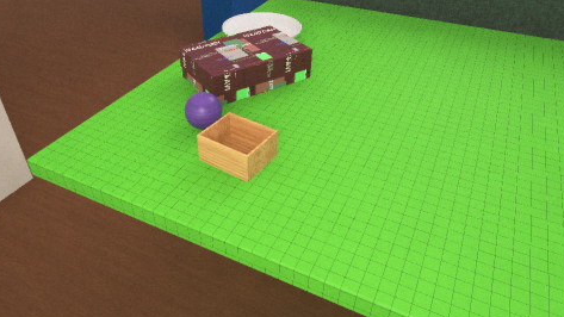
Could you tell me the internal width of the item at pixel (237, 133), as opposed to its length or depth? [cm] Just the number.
6.5
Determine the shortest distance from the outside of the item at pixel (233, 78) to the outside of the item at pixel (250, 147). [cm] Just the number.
8.5
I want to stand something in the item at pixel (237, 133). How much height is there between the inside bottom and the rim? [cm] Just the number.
3.9
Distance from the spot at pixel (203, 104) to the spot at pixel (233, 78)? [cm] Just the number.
10.0
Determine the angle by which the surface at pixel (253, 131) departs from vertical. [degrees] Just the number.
0
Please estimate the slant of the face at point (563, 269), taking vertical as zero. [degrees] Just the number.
90
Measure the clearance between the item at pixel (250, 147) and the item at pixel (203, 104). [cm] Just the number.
1.9
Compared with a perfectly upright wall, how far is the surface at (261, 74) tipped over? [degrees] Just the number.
0
